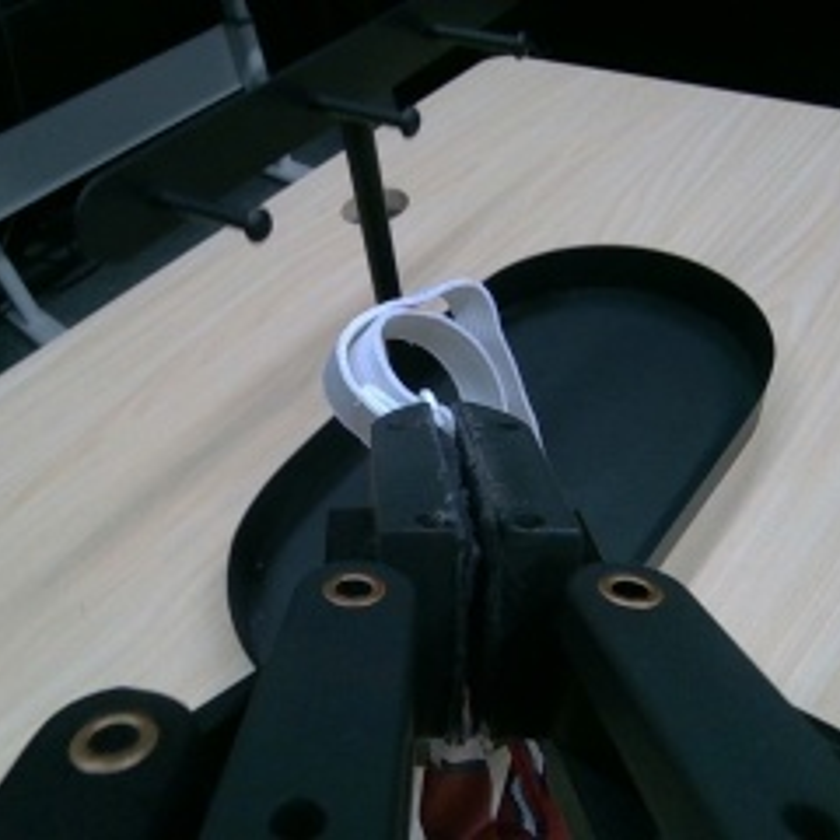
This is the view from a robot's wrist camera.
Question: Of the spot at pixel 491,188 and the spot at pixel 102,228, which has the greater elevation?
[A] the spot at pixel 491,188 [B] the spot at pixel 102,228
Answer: [B] the spot at pixel 102,228

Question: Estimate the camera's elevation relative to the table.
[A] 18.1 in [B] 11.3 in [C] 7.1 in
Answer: [B] 11.3 in

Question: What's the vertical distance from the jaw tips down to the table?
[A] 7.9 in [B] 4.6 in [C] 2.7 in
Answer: [A] 7.9 in

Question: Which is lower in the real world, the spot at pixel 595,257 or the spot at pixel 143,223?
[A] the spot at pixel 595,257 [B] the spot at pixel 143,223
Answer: [A] the spot at pixel 595,257

